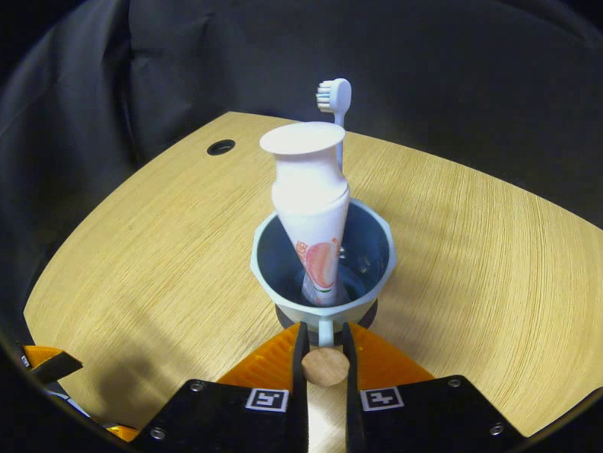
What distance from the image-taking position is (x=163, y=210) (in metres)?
0.324

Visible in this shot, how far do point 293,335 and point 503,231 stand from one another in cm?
28.4

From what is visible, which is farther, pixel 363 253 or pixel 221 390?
pixel 363 253

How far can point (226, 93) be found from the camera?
0.446 m

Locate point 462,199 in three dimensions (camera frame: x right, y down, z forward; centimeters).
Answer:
(21.4, -3.9, 27.3)

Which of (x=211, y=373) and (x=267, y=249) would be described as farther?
(x=211, y=373)

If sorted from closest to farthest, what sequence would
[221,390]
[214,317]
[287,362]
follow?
[221,390], [287,362], [214,317]

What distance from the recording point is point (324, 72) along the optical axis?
31.1 cm

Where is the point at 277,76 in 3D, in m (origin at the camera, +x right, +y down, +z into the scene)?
(-0.050, -0.301, 0.356)

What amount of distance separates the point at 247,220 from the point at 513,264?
32.8 centimetres

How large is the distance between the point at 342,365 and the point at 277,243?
89mm

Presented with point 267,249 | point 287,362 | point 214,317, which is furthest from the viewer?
point 214,317

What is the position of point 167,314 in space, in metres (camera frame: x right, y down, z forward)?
(-0.144, 0.106, 0.216)

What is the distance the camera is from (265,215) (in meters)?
0.293

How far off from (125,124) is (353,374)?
2.276ft

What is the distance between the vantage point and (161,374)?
0.170 meters

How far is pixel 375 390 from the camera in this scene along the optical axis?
67 millimetres

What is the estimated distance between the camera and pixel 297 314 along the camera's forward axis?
0.405 ft

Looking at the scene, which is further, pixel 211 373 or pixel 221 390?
pixel 211 373

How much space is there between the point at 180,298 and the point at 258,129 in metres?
0.381

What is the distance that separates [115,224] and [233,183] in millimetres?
224

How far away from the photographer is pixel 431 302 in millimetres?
196

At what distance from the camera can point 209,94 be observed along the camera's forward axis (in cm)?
47.5
